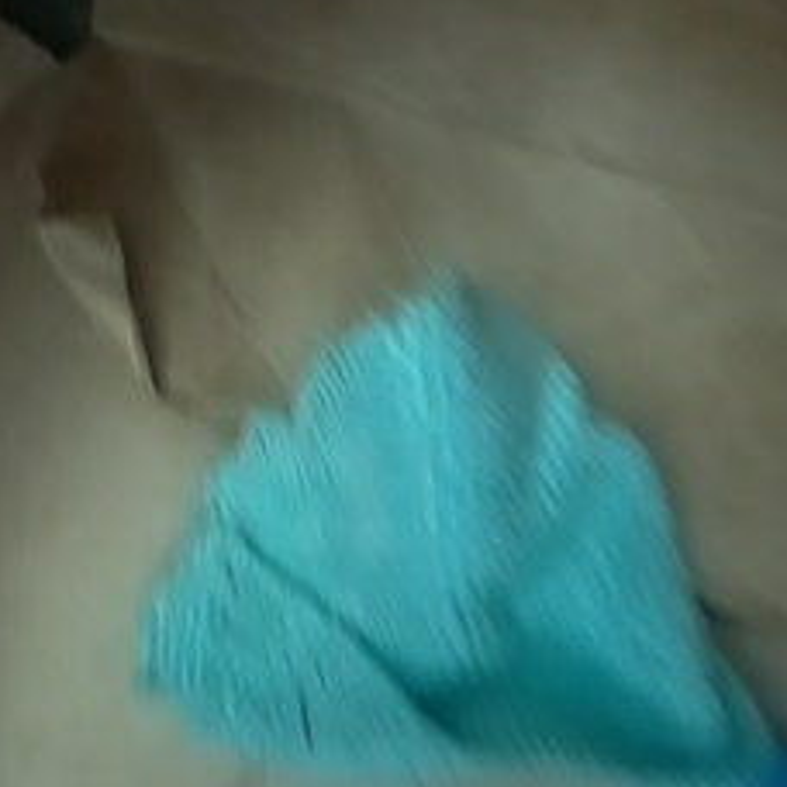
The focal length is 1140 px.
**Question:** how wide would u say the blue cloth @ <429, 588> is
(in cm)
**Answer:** roughly 6.9 centimetres

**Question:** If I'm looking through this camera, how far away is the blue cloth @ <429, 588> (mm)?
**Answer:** The depth is 149 millimetres.

